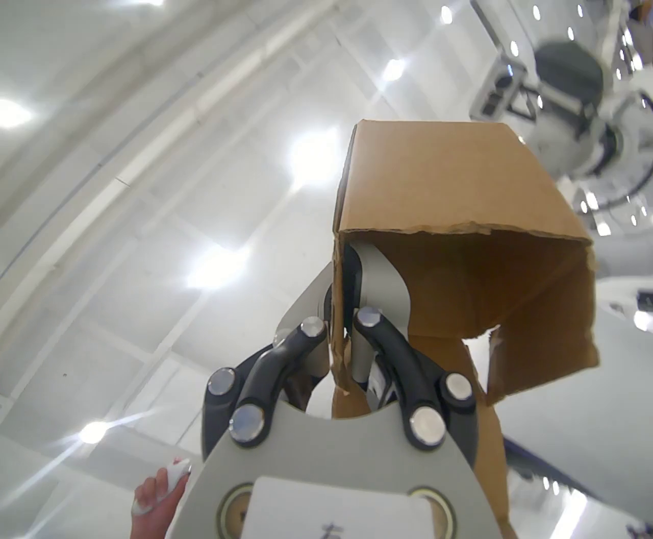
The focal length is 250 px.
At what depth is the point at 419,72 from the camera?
4011 millimetres

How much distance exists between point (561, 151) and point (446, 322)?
0.619ft

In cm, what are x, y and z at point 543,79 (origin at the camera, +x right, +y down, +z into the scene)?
(17.0, -14.9, 19.1)

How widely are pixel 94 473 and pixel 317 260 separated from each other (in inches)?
187.71

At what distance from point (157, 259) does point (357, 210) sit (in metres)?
4.287

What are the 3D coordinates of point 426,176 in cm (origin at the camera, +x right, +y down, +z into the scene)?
(3.6, -3.3, 9.9)

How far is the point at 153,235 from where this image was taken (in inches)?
134.09

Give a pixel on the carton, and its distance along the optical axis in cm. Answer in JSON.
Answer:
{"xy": [449, 179], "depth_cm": 9.7}

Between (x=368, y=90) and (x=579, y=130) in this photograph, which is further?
(x=368, y=90)

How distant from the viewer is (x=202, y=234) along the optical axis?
139.33 inches

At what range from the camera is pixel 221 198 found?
3.505 metres

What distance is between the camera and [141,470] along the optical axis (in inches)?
140.06

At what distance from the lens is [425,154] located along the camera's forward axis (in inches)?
4.36

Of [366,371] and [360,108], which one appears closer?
[366,371]

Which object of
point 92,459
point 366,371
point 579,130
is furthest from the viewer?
point 92,459

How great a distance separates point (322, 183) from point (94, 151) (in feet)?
9.905

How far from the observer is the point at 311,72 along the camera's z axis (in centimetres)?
354.5

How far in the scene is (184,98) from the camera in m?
2.990
